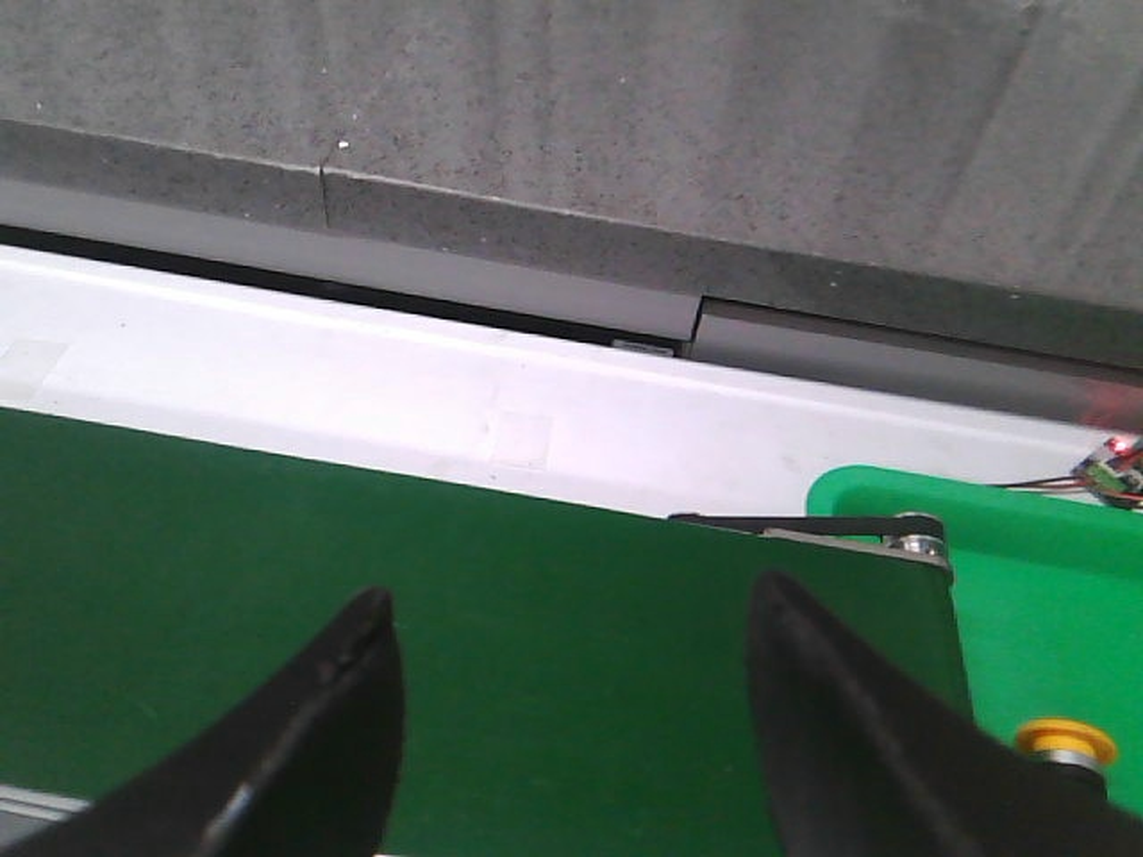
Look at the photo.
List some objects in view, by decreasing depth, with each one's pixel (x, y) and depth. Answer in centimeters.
- small electronic component: [1113, 472]; 49.8 cm
- green plastic tray: [1049, 591]; 44.6 cm
- dark green board: [575, 681]; 31.8 cm

